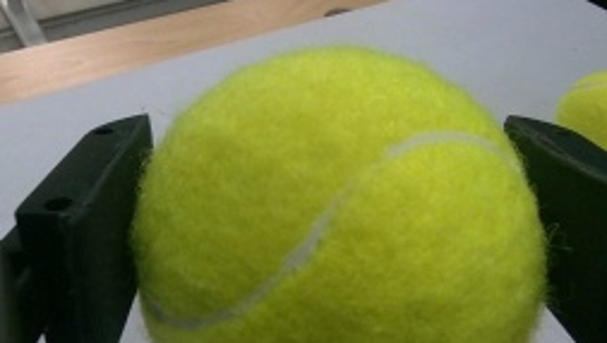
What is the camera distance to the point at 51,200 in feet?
0.251

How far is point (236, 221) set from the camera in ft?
0.242

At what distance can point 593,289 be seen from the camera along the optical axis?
0.272 ft

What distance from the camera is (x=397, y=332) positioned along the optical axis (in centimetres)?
6.9

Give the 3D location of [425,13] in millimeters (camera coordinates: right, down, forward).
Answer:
(120, -155, 522)

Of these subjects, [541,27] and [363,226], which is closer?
[363,226]

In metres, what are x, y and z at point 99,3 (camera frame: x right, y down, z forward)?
(-0.726, -0.595, 1.859)

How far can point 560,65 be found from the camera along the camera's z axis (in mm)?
481

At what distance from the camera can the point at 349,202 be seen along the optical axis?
0.228 ft

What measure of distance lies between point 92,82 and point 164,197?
333 millimetres

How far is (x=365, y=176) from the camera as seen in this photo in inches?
2.78

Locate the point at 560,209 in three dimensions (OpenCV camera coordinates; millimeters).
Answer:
(45, 7, 92)

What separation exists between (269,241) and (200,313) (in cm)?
1.7

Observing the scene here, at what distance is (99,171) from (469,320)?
0.200ft

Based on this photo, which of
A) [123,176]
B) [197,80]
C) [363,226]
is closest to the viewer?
[363,226]

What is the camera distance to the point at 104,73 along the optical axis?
428 millimetres

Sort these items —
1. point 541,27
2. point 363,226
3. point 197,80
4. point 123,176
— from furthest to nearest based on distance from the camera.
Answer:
point 541,27, point 197,80, point 123,176, point 363,226

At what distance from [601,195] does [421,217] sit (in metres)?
0.033

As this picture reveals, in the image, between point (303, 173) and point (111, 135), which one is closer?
point (303, 173)

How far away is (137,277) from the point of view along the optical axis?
90 mm

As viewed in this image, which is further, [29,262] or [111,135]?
[111,135]

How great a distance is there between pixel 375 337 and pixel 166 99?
13.07 inches

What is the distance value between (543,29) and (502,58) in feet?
0.309
